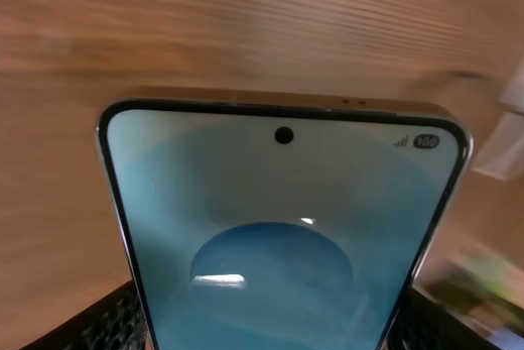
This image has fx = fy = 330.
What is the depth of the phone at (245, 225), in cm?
7.6
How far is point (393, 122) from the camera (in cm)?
6.2
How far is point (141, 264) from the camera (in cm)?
8.0
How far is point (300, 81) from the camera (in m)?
0.192
